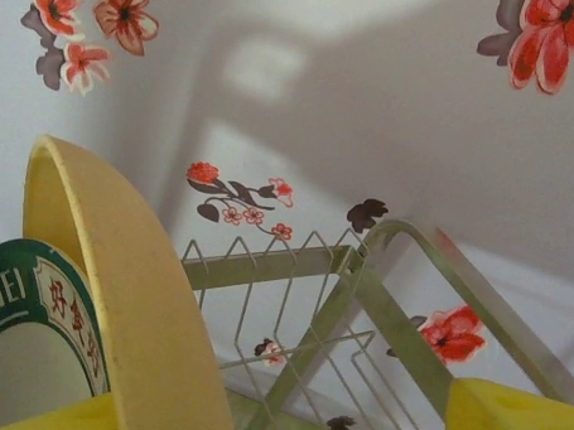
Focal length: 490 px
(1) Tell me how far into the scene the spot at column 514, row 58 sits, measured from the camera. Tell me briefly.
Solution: 36.9 cm from the camera.
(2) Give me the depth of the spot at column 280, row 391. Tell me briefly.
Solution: About 47.9 cm.
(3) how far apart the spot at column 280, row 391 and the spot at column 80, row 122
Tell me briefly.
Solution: About 32.8 cm, straight-line.
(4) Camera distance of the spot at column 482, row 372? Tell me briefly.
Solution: Maybe 54.3 cm.
